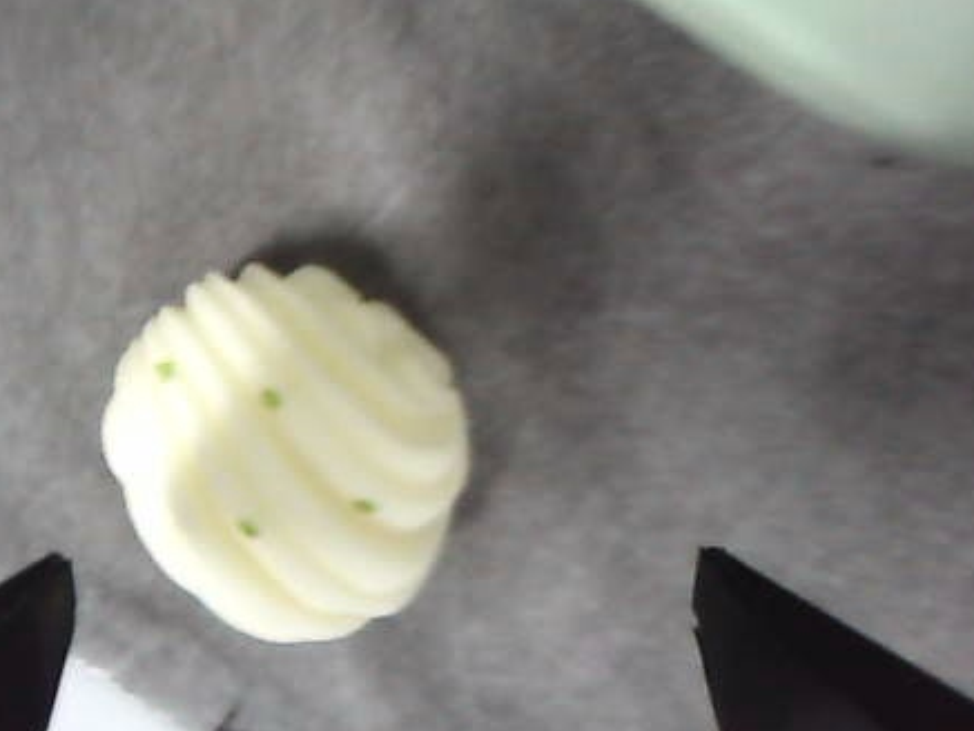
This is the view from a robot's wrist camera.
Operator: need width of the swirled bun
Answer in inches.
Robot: 2.1 inches
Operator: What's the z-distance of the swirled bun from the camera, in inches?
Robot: 5.3 inches
